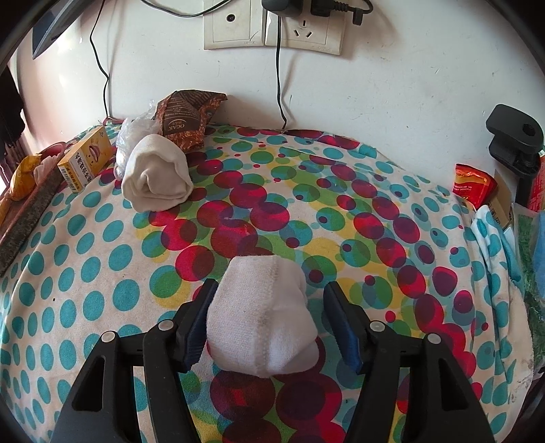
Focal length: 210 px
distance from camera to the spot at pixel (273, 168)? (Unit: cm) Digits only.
20.3
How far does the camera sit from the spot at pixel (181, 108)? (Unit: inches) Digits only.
7.5
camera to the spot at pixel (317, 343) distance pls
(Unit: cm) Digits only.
10.6
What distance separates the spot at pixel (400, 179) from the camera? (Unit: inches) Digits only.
8.2
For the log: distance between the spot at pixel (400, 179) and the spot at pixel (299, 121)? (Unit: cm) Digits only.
14.4
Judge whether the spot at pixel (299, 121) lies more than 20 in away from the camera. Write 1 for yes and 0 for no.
0
